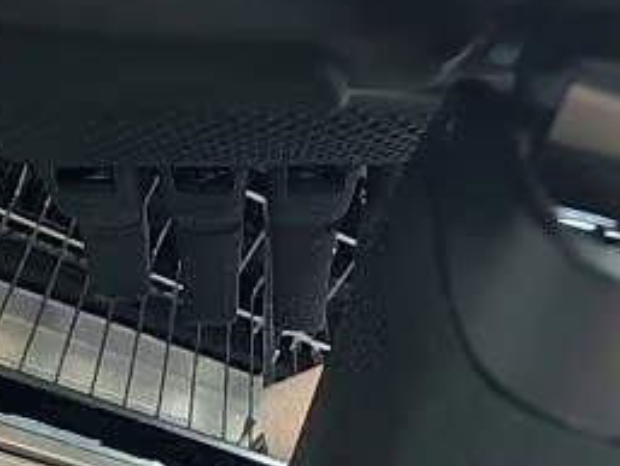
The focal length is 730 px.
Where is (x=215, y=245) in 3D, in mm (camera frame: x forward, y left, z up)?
(152, 20, -3)

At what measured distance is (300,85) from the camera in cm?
6.5

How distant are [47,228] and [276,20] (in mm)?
498

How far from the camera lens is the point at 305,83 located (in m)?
0.064

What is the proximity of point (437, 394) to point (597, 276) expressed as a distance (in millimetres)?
17

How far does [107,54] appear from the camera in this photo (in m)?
0.061

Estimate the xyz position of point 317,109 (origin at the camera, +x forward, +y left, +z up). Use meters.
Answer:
(0.069, -0.001, 0.011)

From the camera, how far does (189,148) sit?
0.273ft

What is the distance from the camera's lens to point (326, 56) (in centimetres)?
6.1

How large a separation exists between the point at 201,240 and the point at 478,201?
9.7 centimetres

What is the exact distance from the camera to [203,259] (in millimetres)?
157

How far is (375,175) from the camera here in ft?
0.422

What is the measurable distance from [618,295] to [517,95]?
1.8cm

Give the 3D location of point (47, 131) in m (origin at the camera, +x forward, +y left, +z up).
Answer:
(0.078, 0.029, 0.011)

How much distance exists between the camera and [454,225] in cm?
6.2

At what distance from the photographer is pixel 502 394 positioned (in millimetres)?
61
